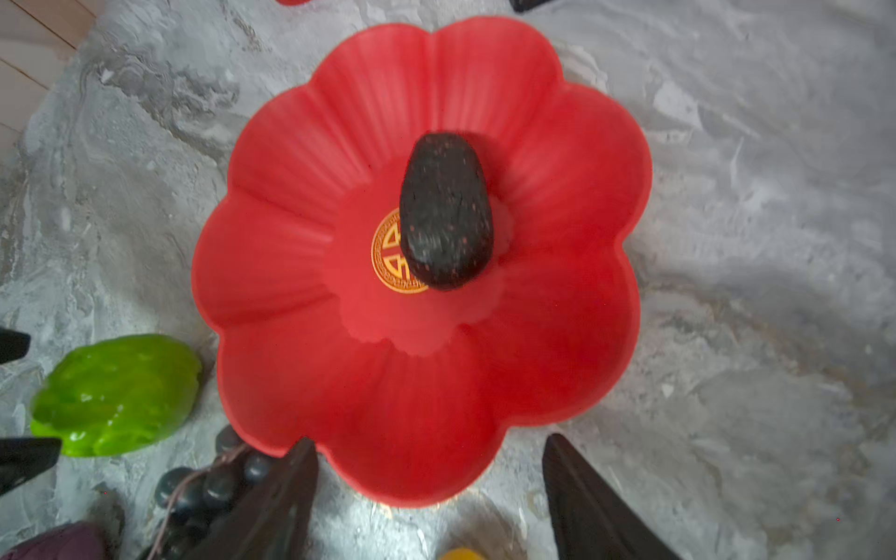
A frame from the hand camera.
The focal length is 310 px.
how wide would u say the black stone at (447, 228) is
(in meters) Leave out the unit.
0.047
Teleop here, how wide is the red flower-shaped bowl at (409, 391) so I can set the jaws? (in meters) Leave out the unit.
0.243
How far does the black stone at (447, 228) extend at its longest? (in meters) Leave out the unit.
0.082
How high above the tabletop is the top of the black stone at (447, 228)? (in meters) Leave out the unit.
0.058
